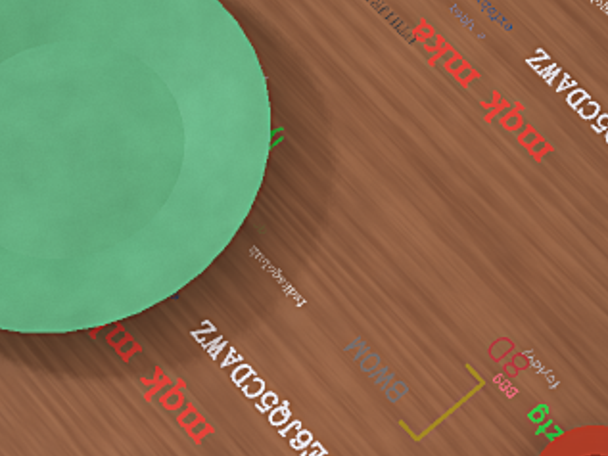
Not the pixel distance, the real one: how far is the plate located at (x=58, y=138) from pixel (x=163, y=144)? Round it. Tell me briefly.
Approximately 5 cm.
I'm checking: pixel (x=123, y=267) further than 250 cm from the camera? Reply YES or NO.
NO
How far is it from pixel (x=225, y=71) over to pixel (x=317, y=112)? Round it. Tell me briefly.
5 cm or so.
